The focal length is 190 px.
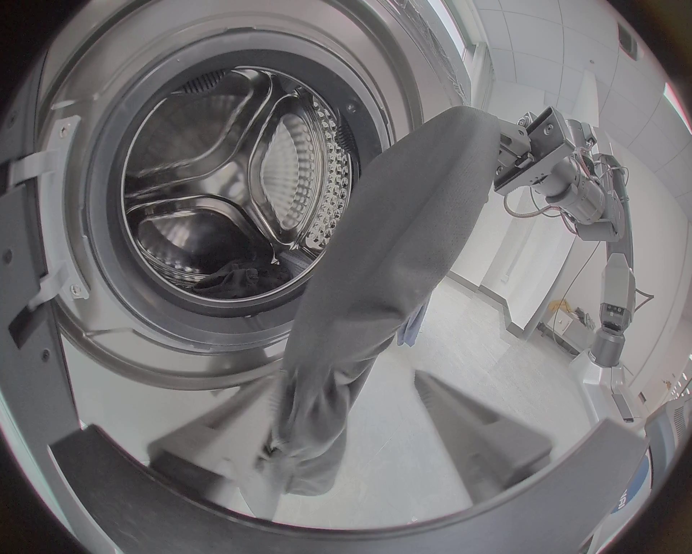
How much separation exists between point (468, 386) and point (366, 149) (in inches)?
33.36

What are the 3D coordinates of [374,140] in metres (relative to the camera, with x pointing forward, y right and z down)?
(0.187, 0.034, -0.159)

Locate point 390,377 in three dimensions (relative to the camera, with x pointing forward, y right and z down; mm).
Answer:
(517, 136, 304)

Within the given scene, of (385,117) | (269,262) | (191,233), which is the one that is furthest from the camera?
(269,262)

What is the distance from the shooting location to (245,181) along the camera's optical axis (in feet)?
1.12

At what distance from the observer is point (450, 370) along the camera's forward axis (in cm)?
65.9

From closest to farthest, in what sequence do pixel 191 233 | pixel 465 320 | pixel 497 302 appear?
pixel 191 233 → pixel 465 320 → pixel 497 302

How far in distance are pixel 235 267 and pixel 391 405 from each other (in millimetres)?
494

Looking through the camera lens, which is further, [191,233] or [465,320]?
[465,320]

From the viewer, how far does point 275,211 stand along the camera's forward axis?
0.45 m

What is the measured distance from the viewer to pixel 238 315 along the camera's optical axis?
0.805ft

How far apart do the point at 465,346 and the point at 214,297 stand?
1.11 m

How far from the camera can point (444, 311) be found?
1239 mm

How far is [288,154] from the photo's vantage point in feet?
1.30

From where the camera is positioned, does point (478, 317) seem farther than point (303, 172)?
Yes

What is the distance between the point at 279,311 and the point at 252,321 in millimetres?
44

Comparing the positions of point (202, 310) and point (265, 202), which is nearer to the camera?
point (202, 310)

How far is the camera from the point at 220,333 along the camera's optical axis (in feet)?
0.60

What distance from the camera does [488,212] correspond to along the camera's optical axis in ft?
5.60

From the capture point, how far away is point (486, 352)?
867 mm

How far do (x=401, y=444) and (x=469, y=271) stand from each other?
2202 millimetres

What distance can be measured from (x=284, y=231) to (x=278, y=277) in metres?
0.17

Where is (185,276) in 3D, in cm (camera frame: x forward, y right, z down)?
(37.4, -39.2, -0.1)
